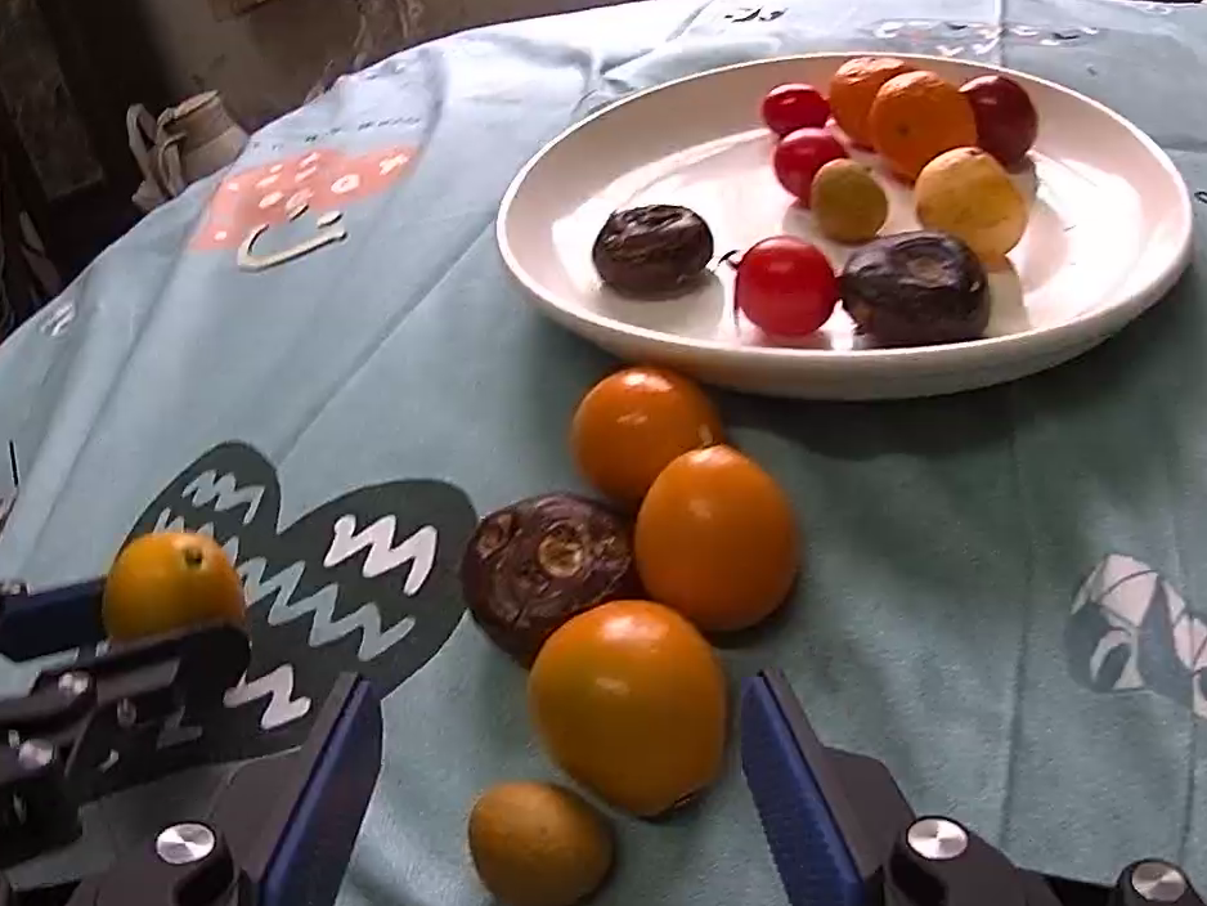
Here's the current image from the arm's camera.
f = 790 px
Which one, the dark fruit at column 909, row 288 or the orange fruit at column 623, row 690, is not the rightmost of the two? the orange fruit
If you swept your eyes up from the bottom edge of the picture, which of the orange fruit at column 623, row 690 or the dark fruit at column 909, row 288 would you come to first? the orange fruit
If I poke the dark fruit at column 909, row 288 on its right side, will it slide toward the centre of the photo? yes
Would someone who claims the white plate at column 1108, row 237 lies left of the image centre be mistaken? yes
